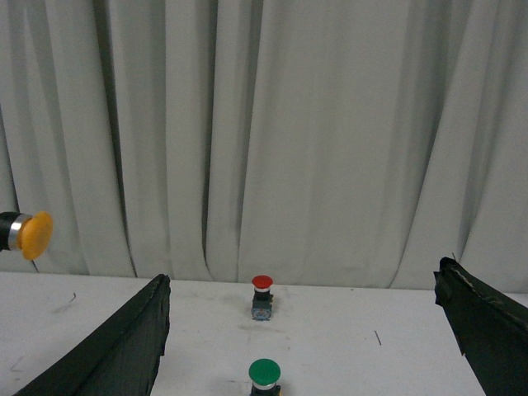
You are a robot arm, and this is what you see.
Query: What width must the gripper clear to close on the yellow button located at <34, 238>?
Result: Around 2.8 cm across.
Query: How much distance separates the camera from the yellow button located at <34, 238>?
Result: Roughly 30.3 cm from the viewpoint.
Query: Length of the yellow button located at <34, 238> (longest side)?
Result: About 4.6 cm.
